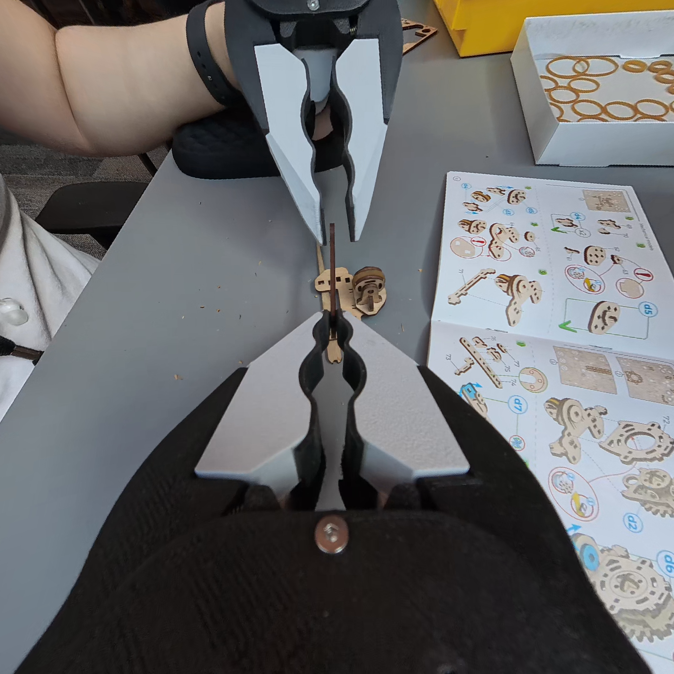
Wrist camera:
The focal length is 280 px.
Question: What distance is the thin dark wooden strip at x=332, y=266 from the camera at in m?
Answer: It's 0.169 meters away.

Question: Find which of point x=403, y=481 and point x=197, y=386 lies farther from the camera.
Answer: Point x=197, y=386 is the farther one.

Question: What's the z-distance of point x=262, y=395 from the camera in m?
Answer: About 0.085 meters.

